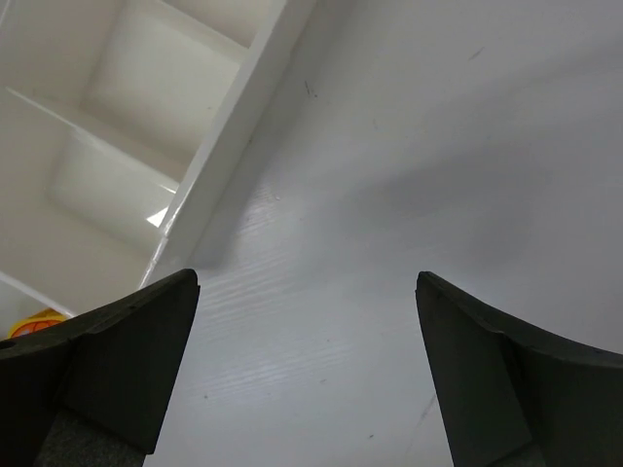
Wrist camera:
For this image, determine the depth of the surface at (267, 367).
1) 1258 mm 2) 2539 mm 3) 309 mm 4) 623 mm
3
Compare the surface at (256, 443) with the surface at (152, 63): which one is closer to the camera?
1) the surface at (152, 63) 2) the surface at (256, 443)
1
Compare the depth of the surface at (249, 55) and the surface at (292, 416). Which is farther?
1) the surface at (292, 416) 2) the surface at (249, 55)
1
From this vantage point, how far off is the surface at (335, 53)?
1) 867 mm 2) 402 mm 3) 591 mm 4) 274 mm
4
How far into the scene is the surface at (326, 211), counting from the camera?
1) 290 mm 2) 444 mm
1
